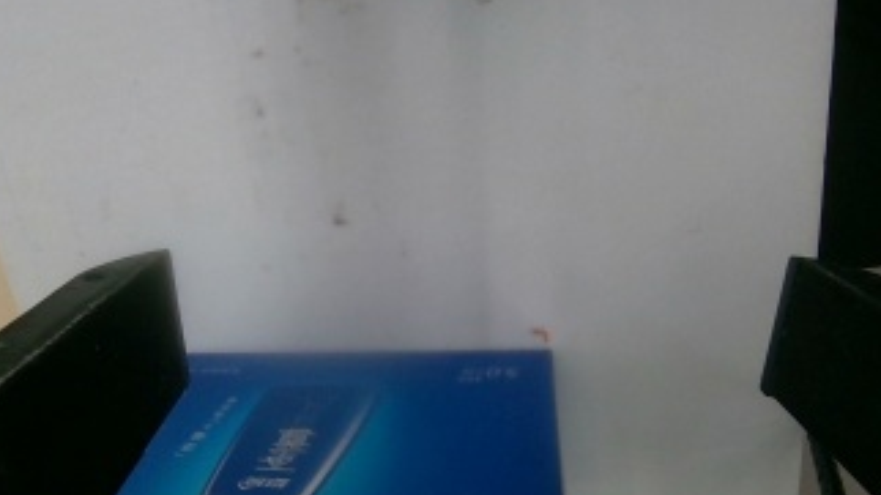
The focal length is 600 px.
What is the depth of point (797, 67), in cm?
28.6
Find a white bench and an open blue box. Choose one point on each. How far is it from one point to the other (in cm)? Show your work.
White bench: pixel (450, 170), depth ≈ 33.0 cm
Open blue box: pixel (381, 449), depth ≈ 27.0 cm
Difference in the image plane ≈ 14.0 cm
Depth difference = 33.0 − 27.0 = 6.0 cm
Distance = √(difference in the image plane² + depth difference²) = √(14.0² + 6.0²) = 15.2 cm
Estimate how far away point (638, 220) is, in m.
0.321
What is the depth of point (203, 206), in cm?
36.4
